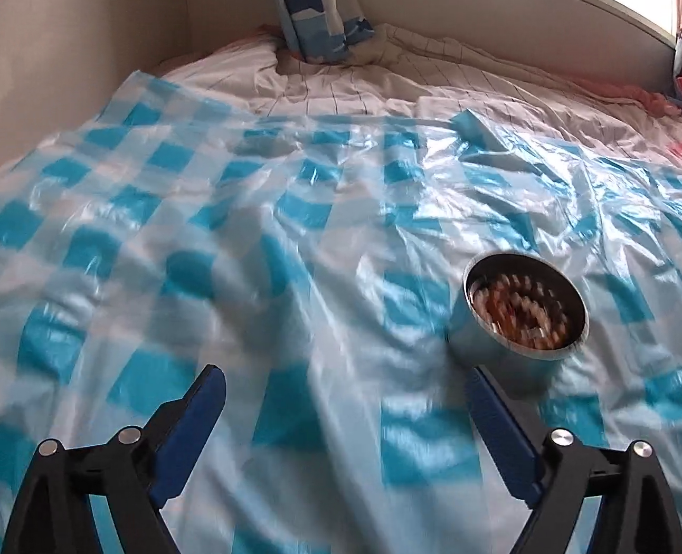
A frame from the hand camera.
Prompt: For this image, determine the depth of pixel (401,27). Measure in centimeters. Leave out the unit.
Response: 78.8

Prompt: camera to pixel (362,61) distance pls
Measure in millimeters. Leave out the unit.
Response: 811

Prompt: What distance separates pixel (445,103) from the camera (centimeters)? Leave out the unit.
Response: 53.9

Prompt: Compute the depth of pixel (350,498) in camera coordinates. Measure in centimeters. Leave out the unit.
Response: 12.4

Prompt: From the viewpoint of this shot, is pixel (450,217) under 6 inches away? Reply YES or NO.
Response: NO.

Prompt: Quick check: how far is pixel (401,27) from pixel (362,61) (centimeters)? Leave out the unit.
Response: 19.1

